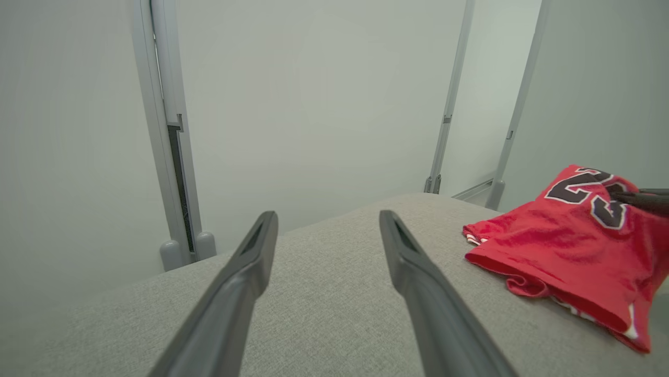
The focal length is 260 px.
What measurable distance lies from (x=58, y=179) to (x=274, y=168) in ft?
1.31

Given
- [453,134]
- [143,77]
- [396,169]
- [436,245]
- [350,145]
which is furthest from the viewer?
[453,134]

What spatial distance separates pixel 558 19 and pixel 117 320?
4.519 ft

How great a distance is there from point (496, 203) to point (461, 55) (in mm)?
635

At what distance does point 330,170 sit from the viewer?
78.7 cm

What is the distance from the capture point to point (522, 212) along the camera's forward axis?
34.4 cm

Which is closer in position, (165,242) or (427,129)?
(165,242)

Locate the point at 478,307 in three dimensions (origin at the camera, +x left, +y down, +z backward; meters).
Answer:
(-0.141, 0.105, -0.248)

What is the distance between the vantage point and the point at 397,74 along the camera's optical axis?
32.62 inches

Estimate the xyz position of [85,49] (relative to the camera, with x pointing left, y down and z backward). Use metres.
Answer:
(0.389, -0.237, -0.375)

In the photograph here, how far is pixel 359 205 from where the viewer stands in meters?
0.93

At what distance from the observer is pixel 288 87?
0.61m

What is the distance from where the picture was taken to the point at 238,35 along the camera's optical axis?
50.6 centimetres

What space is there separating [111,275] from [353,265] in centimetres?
51.9

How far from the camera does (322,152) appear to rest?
74.2cm

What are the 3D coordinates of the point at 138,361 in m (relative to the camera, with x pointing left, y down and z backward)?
(0.142, 0.116, -0.178)

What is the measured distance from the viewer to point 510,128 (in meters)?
1.02

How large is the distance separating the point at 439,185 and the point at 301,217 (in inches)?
29.78

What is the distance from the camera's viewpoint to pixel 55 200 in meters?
0.41

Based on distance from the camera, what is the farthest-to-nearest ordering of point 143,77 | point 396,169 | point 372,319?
1. point 396,169
2. point 143,77
3. point 372,319

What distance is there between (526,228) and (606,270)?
85mm

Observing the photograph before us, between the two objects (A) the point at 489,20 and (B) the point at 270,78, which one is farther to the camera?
(A) the point at 489,20

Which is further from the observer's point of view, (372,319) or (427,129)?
(427,129)
